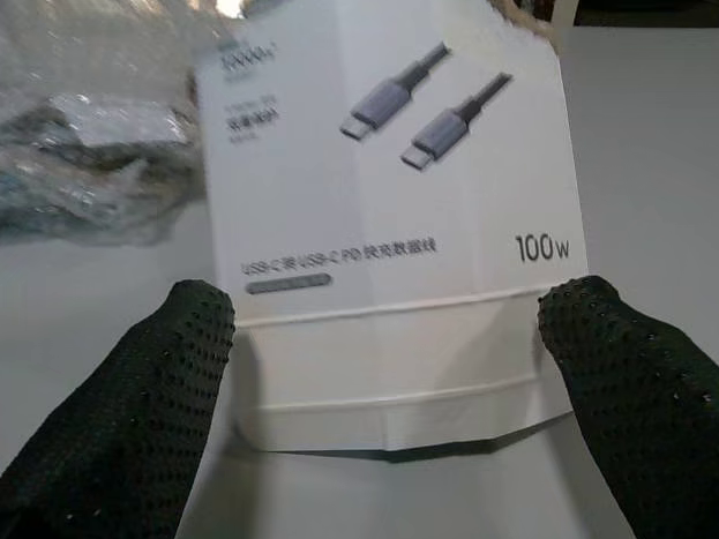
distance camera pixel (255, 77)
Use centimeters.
11.3 cm.
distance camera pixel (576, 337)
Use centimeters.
8.8 cm.
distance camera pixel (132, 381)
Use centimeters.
6.3 cm.
